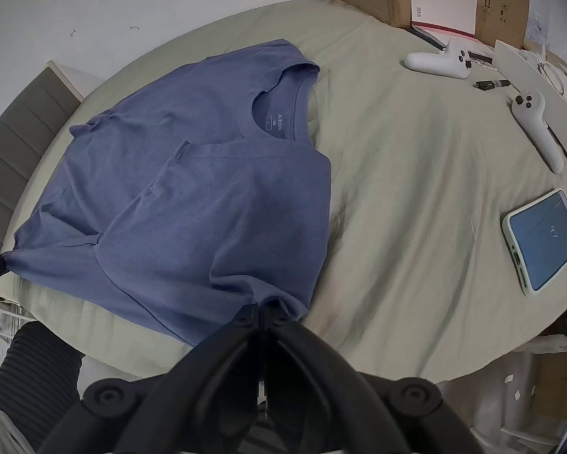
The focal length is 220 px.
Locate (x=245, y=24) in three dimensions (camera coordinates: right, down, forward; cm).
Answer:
(-9.6, -61.2, 46.5)

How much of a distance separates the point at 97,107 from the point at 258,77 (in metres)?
0.67

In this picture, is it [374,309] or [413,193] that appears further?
[413,193]

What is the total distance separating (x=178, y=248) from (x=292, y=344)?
0.12 metres

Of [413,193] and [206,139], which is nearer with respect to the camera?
[413,193]

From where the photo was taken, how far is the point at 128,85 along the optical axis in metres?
0.47

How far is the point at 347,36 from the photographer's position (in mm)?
303

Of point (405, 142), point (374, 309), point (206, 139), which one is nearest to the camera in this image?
point (374, 309)

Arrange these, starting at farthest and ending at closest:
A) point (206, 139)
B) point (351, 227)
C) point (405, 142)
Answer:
point (206, 139) → point (405, 142) → point (351, 227)

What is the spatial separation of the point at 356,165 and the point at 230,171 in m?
0.11

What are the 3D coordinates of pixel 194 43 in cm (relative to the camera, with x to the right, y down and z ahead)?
(-26.3, -57.9, 48.4)

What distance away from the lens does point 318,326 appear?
133mm

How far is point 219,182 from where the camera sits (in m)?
0.18

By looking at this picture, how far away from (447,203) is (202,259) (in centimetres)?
20.0

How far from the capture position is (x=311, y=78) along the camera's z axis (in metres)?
0.23

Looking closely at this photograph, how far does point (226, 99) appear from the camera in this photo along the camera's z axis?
0.781 feet

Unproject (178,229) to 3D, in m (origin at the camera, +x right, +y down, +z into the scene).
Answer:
(-0.085, 0.002, 0.164)

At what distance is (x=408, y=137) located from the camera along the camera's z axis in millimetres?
181

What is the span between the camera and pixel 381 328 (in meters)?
0.12

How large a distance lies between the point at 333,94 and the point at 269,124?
9.2 centimetres

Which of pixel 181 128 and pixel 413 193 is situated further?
pixel 181 128

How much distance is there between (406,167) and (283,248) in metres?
0.13

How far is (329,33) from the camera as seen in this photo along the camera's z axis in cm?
31.9
